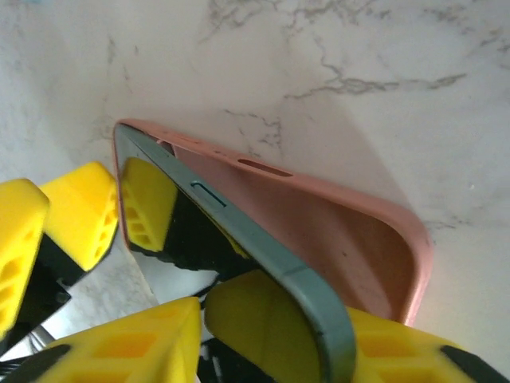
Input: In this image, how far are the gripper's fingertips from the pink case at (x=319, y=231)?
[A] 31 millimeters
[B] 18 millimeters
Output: [A] 31 millimeters
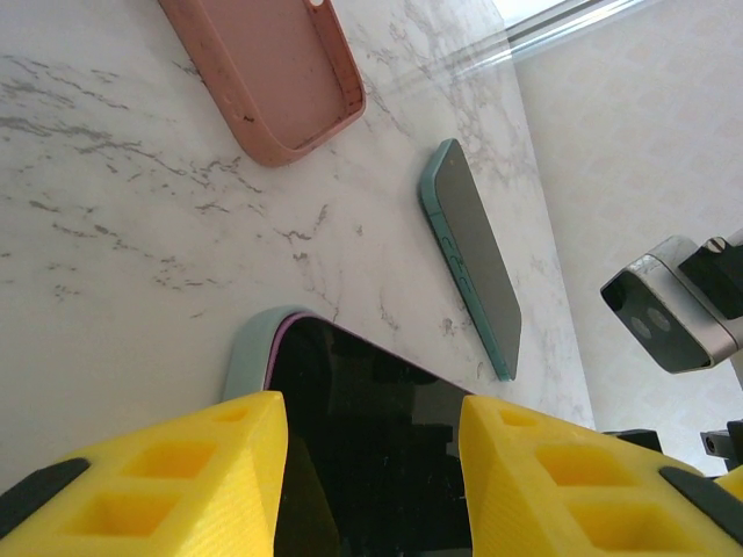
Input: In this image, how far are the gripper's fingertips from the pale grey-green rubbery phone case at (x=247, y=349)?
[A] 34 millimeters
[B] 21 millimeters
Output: [A] 34 millimeters
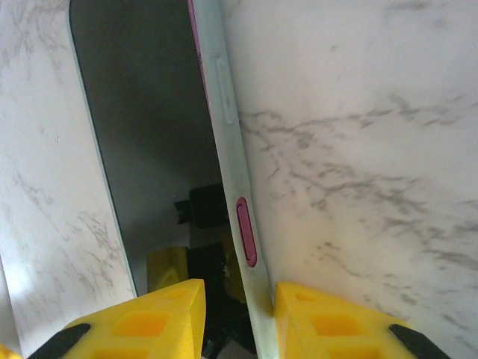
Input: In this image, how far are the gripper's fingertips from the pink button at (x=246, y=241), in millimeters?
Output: 19 millimeters.
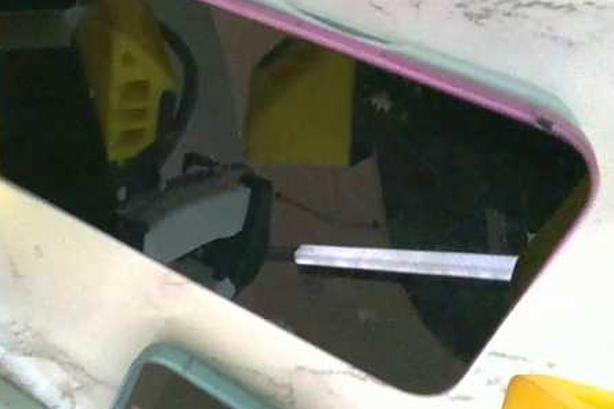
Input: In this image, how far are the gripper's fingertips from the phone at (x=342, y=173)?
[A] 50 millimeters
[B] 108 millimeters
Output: [A] 50 millimeters
